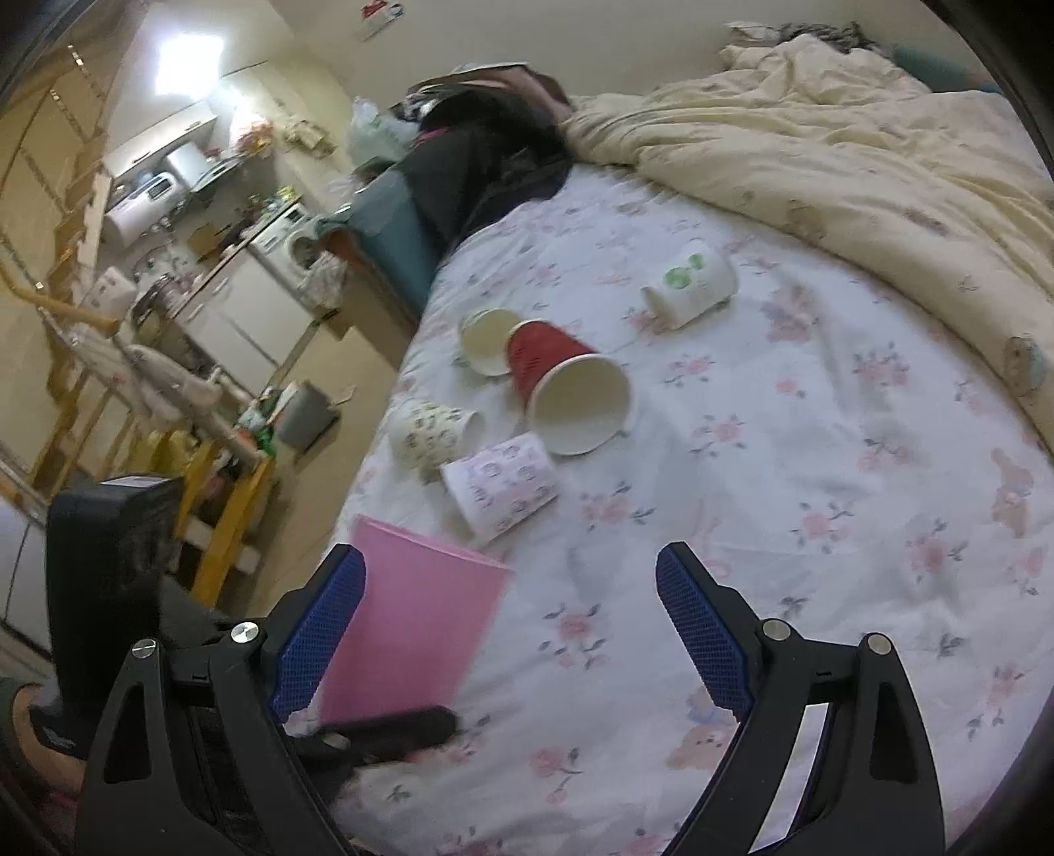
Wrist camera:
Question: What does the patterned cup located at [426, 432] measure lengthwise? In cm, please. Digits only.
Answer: 8.5

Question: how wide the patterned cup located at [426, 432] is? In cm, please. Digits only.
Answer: 5.8

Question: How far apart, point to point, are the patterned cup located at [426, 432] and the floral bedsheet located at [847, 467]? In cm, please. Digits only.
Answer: 33.9

